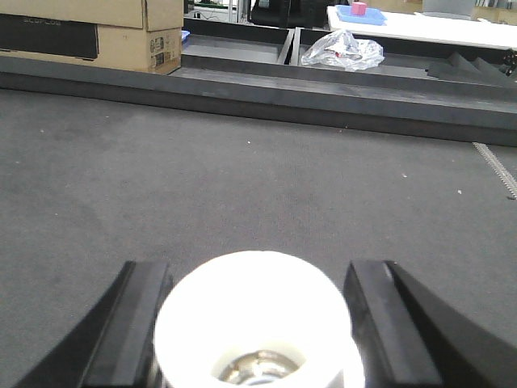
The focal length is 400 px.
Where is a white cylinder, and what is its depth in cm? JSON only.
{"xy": [254, 315], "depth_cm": 11.9}
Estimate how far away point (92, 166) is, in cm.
71.3
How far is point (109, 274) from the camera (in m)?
0.512
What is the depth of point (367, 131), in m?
0.920
